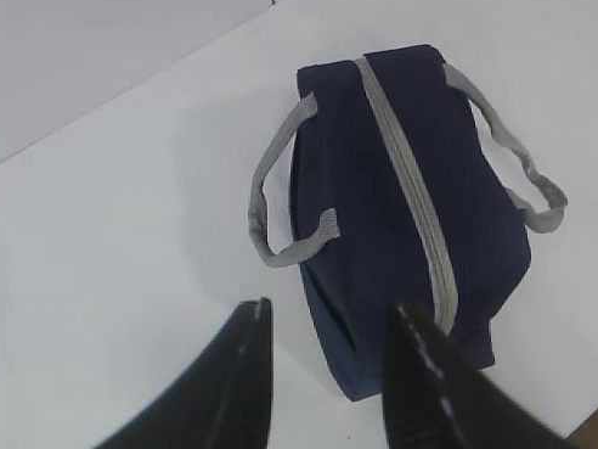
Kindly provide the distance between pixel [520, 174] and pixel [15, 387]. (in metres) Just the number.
0.534
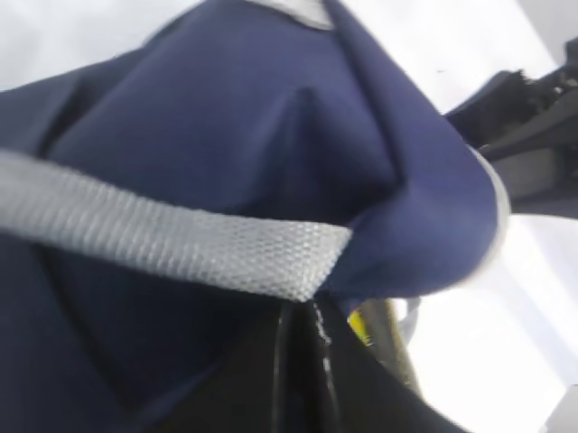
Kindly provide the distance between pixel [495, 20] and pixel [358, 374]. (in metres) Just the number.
0.817
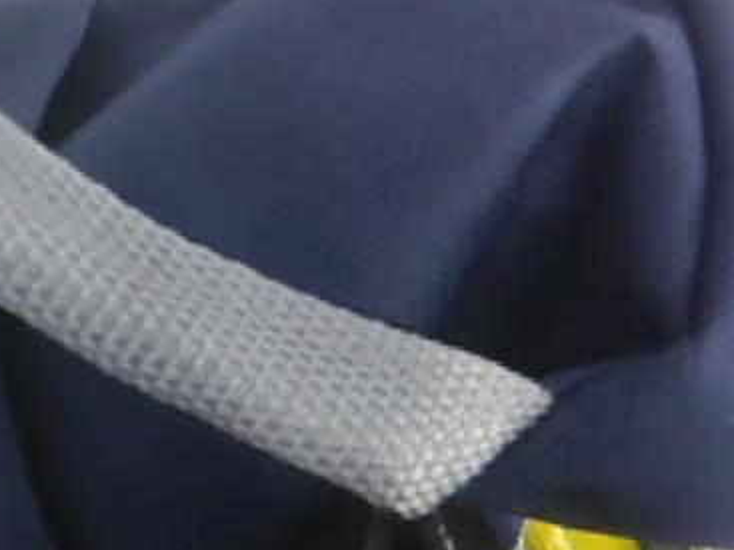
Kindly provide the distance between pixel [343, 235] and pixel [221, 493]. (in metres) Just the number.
0.031
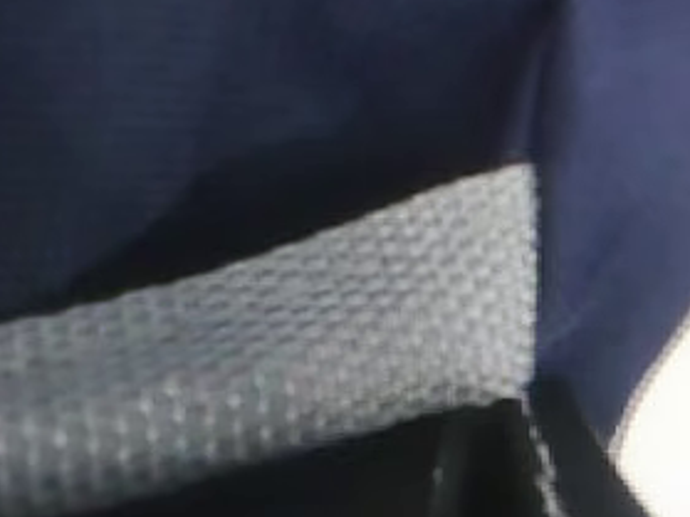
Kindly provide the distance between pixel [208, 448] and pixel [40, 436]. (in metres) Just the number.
0.013
